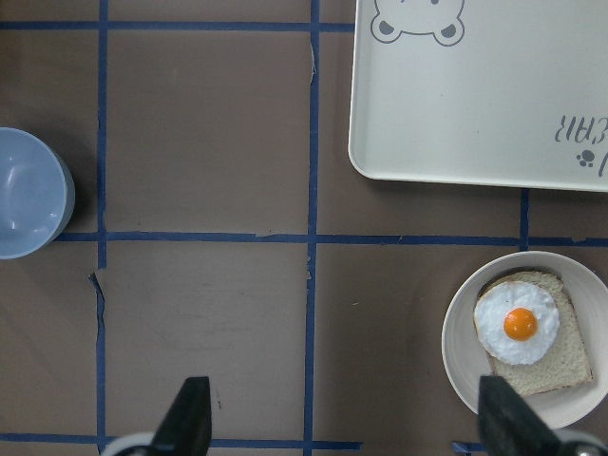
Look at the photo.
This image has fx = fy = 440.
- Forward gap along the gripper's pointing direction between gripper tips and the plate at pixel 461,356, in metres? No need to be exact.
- 0.32 metres
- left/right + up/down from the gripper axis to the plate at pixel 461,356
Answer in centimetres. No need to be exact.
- Right by 16 centimetres / down by 12 centimetres
